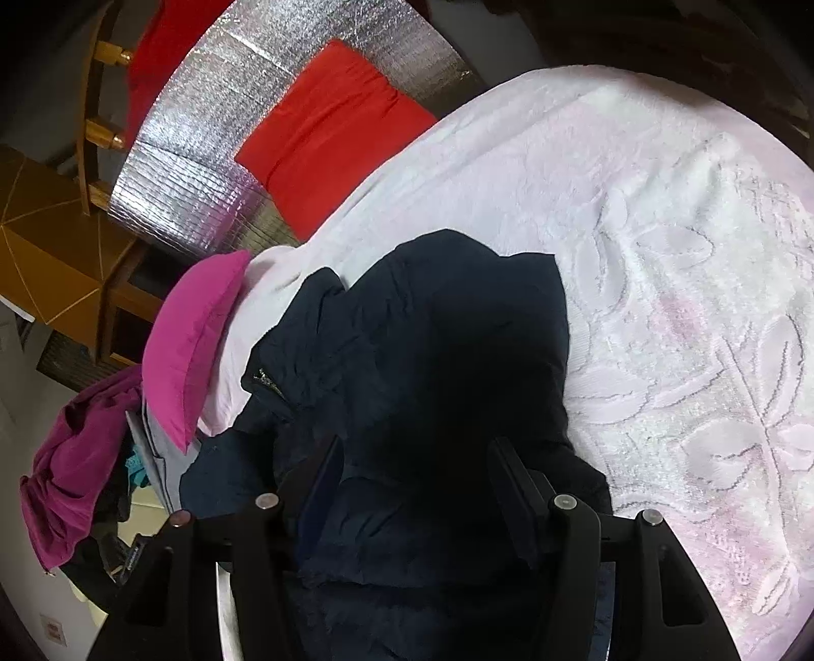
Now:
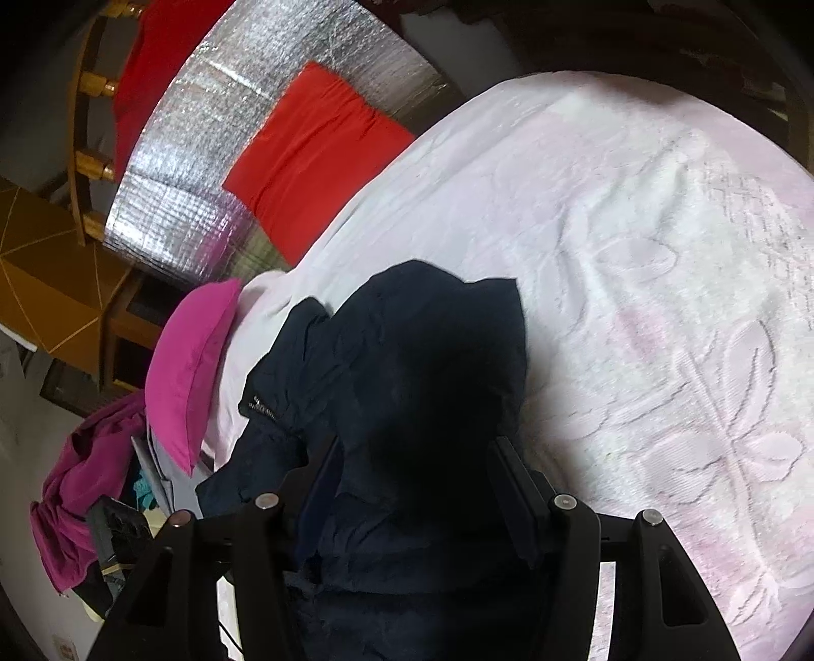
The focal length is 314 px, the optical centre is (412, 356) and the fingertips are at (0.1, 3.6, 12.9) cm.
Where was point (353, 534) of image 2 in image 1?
[370, 521]
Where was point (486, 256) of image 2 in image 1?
[521, 233]
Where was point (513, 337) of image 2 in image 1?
[555, 312]
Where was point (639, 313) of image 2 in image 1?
[678, 298]
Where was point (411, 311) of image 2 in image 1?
[444, 281]
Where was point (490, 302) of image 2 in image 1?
[529, 275]
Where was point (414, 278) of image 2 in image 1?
[447, 247]
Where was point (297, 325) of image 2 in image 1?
[311, 295]
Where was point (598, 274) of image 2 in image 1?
[638, 257]
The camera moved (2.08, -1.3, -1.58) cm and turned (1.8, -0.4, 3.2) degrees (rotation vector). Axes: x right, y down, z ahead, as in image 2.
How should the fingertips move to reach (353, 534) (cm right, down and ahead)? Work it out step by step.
Match in image 1: (370, 521)
Lens distortion: too large to triangulate
Depth: about 17.7 cm
Right of the camera: about -3.8 cm
Down from the camera: about 11.5 cm
From the fingertips = (right, down, depth) - fingertips = (-3.8, 11.5, 17.7) - (0.1, 3.6, 12.9) = (-3.9, 7.9, 4.8) cm
Is that point where the fingertips would close? no
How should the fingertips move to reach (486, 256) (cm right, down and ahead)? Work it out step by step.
Match in image 1: (521, 233)
Lens distortion: too large to triangulate
Depth: about 24.2 cm
Right of the camera: about 6.1 cm
Down from the camera: about -8.1 cm
From the fingertips = (right, down, depth) - fingertips = (6.1, -8.1, 24.2) - (0.1, 3.6, 12.9) = (6.0, -11.7, 11.3) cm
Is that point where the fingertips would close? no
